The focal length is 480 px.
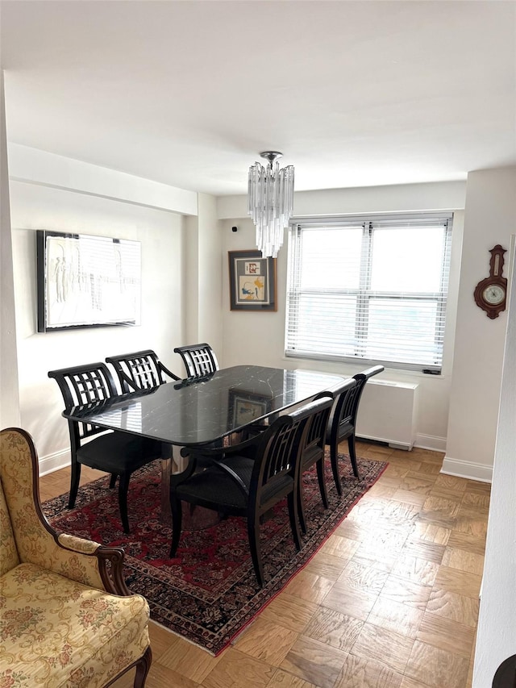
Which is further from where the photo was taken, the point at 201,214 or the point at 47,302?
the point at 201,214

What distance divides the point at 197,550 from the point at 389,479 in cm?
176

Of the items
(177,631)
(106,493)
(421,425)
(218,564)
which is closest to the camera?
(177,631)

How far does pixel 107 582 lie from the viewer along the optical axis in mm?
1676

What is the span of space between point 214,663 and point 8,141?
3266mm

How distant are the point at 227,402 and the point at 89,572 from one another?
151cm

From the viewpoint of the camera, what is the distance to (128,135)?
2912mm

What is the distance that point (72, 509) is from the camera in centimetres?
310

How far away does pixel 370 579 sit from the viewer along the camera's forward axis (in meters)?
2.48

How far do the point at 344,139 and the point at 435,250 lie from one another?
73.9 inches

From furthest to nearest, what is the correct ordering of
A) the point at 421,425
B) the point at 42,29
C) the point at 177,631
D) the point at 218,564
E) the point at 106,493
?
the point at 421,425 → the point at 106,493 → the point at 218,564 → the point at 177,631 → the point at 42,29

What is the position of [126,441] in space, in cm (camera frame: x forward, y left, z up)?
(304, 83, -62)

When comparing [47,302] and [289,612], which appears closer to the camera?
[289,612]

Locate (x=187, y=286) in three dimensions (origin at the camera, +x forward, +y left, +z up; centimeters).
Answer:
(510, 75, 61)

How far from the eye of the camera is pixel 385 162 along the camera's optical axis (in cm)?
344

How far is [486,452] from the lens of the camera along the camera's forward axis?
12.4ft

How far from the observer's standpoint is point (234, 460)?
2.73 metres

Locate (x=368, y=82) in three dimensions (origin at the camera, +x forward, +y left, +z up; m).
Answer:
(2.04, -0.47, 1.12)

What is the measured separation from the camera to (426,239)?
4.38m

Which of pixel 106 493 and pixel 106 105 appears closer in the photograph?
pixel 106 105

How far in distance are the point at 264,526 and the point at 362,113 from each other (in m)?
2.41

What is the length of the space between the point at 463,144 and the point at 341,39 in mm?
1590

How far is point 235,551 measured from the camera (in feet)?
8.79
